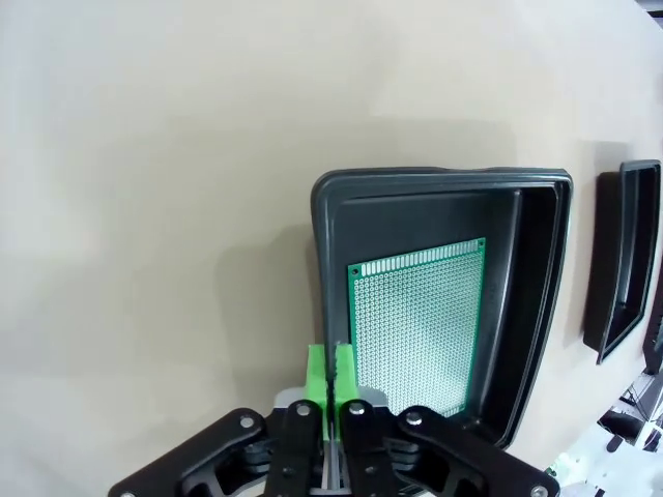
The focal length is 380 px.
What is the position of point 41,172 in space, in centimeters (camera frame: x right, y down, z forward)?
(-11.2, -3.1, 11.1)

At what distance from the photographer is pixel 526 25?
0.631ft

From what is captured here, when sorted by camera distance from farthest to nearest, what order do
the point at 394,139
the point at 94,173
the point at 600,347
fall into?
1. the point at 600,347
2. the point at 394,139
3. the point at 94,173

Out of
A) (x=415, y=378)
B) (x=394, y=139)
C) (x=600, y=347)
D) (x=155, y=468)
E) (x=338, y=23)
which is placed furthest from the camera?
(x=600, y=347)

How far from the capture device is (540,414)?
30.8 centimetres

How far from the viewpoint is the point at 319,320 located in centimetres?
17.6

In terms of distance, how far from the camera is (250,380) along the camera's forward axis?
167mm

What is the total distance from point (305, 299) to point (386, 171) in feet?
0.24

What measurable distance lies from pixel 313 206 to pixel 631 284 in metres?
0.42

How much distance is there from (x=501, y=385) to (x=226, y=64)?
0.24m

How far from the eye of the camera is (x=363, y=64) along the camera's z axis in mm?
155

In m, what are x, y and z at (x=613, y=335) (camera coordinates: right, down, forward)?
(0.292, 0.086, 0.301)

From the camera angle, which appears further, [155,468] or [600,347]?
[600,347]

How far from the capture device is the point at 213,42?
5.02 inches

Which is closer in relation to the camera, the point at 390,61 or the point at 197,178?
the point at 197,178

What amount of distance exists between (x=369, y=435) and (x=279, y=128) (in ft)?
0.39

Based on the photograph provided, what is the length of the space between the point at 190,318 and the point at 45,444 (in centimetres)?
10.9

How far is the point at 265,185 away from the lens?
0.15 m

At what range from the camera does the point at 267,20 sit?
0.438ft

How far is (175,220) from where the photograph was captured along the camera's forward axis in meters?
0.14

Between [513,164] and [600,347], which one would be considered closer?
[513,164]

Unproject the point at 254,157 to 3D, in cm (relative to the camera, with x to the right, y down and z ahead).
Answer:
(-3.1, -3.9, 14.6)

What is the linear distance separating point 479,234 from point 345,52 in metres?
0.11
